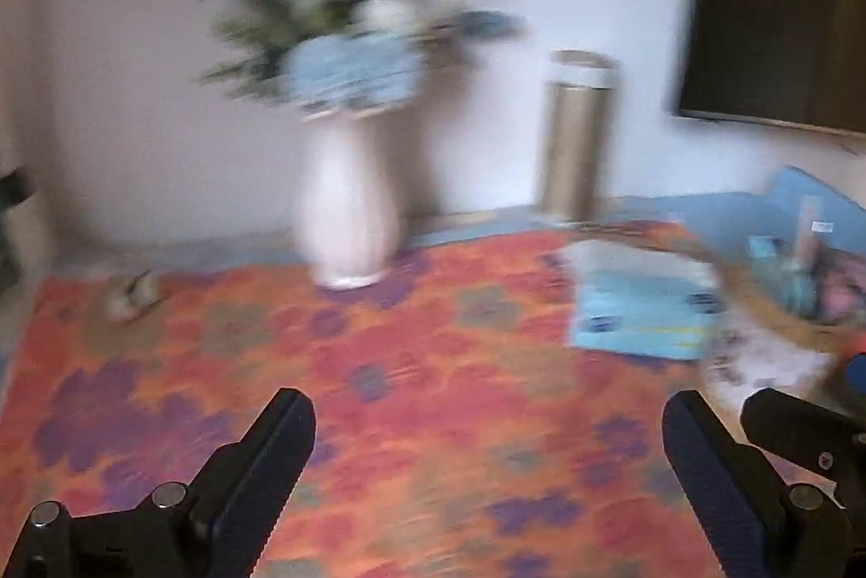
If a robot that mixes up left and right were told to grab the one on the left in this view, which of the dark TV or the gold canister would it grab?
the dark TV
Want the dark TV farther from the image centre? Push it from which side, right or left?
left
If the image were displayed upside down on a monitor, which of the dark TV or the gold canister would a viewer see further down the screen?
the dark TV
